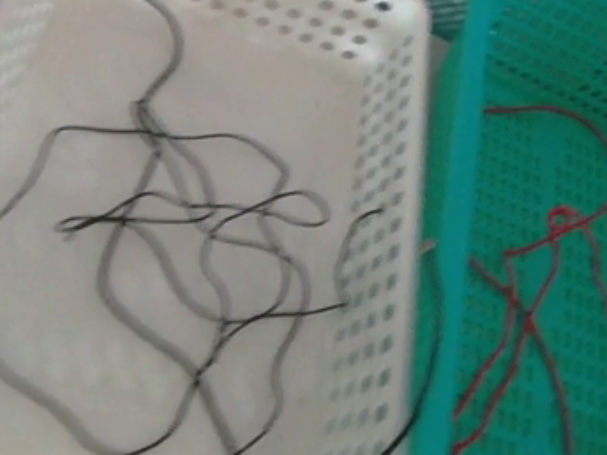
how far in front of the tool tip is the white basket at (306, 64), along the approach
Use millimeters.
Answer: 356 millimeters
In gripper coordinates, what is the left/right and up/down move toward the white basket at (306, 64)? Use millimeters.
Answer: right: 5 millimeters; down: 76 millimeters
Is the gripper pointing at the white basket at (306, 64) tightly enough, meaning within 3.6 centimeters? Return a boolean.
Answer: false
